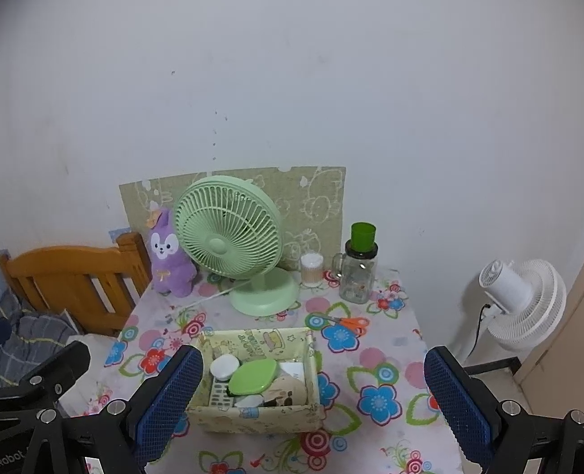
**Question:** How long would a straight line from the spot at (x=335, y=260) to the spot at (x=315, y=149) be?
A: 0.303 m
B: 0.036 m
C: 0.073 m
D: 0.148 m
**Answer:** A: 0.303 m

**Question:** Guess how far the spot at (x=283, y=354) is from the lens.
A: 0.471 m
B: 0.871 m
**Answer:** A: 0.471 m

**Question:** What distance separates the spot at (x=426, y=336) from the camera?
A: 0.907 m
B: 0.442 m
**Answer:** A: 0.907 m

